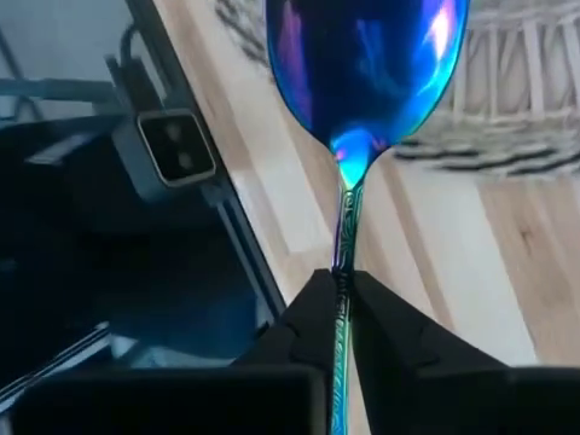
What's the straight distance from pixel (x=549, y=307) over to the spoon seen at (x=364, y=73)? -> ~160 mm
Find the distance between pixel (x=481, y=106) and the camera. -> ~172 mm
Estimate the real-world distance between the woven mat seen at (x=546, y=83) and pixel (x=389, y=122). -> ~107 mm
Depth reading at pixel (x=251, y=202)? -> ~252 mm
